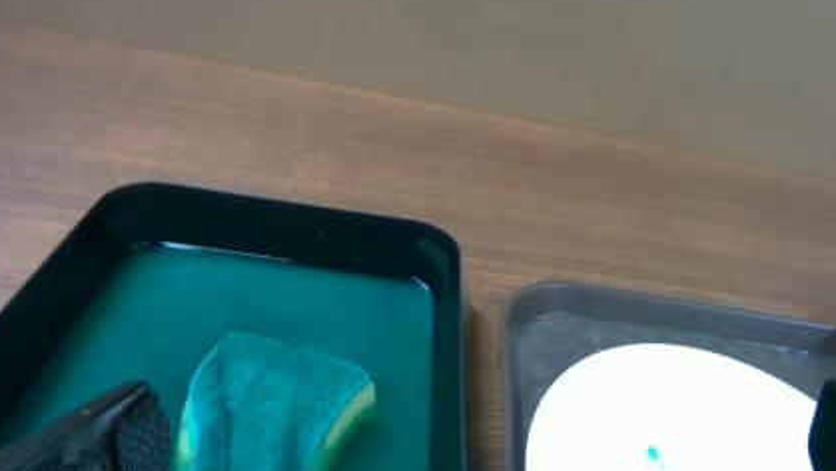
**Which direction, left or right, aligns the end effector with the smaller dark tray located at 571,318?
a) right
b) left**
a

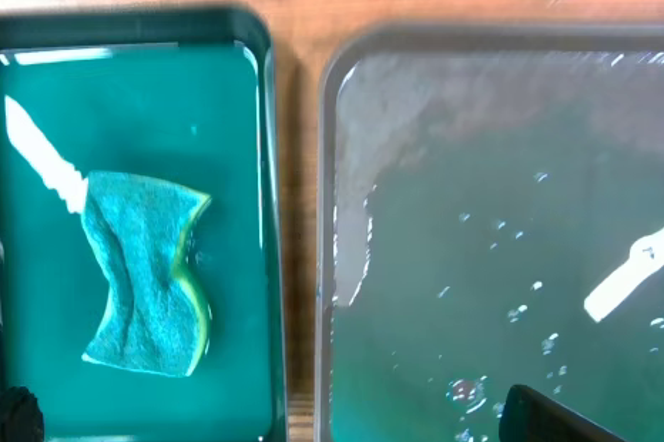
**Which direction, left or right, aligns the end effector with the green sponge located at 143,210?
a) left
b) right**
a

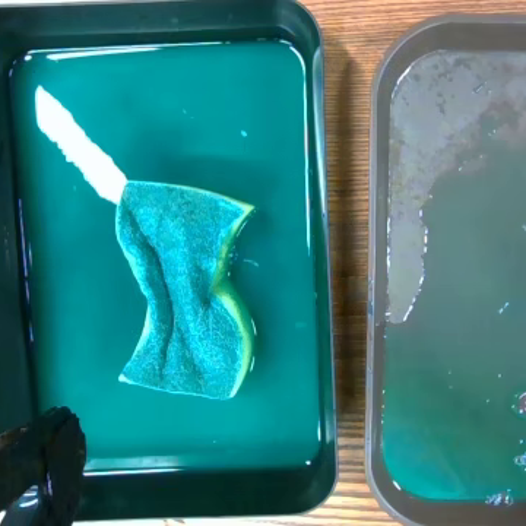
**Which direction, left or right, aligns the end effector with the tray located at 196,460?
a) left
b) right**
a

